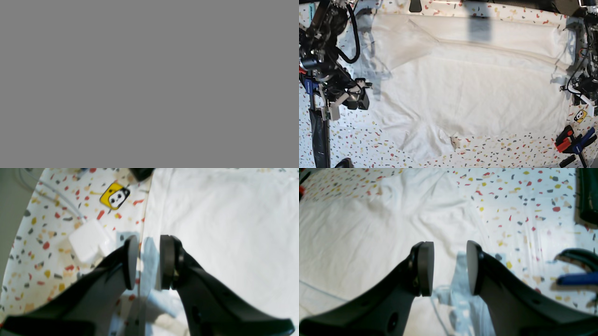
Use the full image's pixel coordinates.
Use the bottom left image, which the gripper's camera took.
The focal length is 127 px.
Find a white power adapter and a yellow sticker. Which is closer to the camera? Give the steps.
White power adapter: pixel (90, 240), depth ≈ 18.8 cm
Yellow sticker: pixel (115, 196), depth ≈ 23.4 cm
Compare the depths: 18.8 < 23.4
Closer to the camera: white power adapter
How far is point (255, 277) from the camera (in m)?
0.18
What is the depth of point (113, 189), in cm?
23.7
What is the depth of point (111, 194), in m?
0.23
